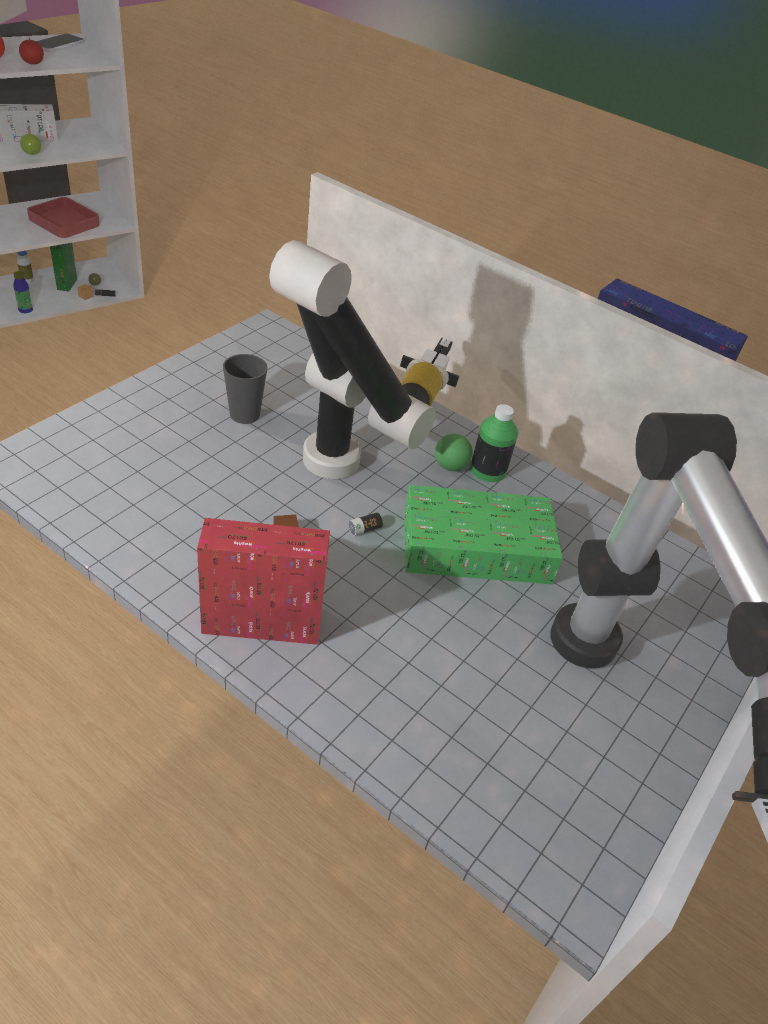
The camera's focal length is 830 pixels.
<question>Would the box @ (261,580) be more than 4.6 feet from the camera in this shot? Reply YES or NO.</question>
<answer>NO</answer>
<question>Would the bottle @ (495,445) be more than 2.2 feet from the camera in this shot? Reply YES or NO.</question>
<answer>YES</answer>
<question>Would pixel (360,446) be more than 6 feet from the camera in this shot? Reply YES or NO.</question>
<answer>NO</answer>
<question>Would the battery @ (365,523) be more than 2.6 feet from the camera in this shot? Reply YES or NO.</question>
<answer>YES</answer>
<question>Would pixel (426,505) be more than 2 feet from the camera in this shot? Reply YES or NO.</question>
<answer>YES</answer>
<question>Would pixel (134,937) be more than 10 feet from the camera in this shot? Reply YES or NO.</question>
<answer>NO</answer>
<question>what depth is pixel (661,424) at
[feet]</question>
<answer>3.1 feet, roughly.</answer>
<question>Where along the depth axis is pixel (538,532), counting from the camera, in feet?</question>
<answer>Pixel (538,532) sits about 4.3 feet away.</answer>
